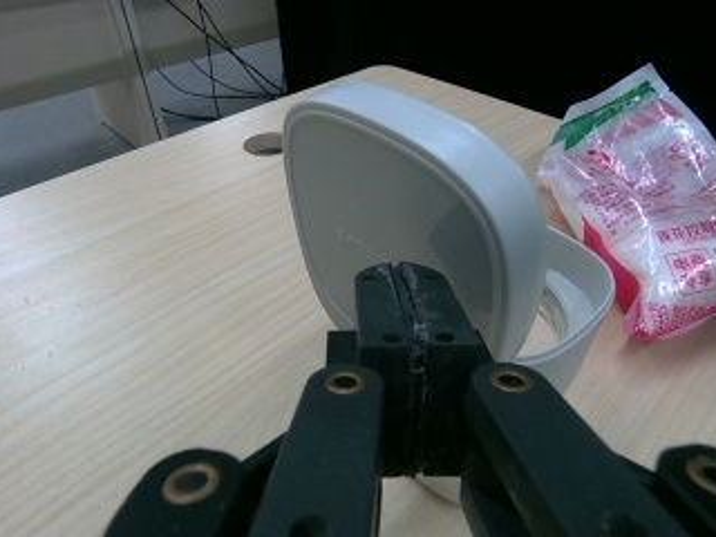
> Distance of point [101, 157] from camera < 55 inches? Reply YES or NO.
NO.
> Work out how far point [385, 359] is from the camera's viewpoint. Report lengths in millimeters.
83 millimeters.
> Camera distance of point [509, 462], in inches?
2.4 inches.
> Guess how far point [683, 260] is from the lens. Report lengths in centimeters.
26.9 centimeters.
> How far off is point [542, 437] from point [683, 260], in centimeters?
26.2 centimeters.
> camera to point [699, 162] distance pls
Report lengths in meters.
0.332 meters.
